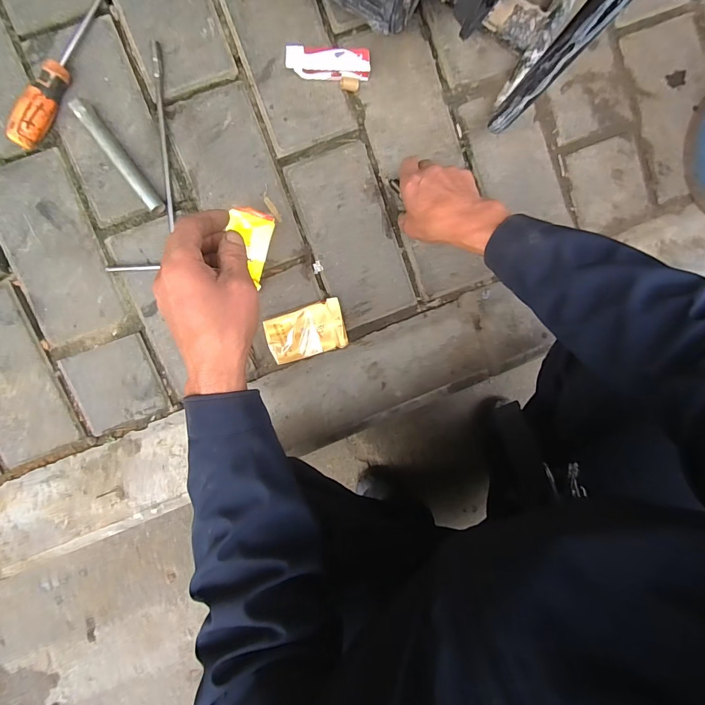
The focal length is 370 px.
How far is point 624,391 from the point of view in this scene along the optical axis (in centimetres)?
31.9

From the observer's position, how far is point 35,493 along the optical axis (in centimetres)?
54.1

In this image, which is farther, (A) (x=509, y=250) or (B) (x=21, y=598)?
(B) (x=21, y=598)

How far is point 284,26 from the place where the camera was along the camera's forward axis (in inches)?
19.06

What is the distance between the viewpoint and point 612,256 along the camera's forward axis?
31.4cm

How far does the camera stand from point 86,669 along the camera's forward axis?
2.552ft

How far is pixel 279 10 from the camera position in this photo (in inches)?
18.96

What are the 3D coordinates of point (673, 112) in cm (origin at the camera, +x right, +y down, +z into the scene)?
(46.9, -35.0, 54.0)

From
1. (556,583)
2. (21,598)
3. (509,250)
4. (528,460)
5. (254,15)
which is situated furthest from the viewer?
(21,598)

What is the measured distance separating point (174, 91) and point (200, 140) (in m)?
0.067

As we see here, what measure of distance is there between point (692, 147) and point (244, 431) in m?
0.722

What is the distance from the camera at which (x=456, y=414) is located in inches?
29.17

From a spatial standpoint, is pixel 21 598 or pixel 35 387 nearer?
pixel 35 387

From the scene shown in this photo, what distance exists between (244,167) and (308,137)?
96 mm

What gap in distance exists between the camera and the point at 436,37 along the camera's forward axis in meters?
0.501

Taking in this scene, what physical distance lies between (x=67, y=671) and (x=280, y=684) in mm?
870

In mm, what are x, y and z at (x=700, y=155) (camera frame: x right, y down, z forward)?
(496, -281, 527)

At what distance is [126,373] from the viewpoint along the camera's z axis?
519 millimetres

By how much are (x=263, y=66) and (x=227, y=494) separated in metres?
0.525

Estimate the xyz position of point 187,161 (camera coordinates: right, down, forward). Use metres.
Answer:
(-0.219, -0.253, 0.490)

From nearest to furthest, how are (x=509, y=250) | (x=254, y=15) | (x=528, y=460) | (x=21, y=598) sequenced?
(x=509, y=250) < (x=528, y=460) < (x=254, y=15) < (x=21, y=598)

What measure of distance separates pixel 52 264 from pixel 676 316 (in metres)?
0.684

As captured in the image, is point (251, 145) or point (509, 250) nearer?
point (509, 250)
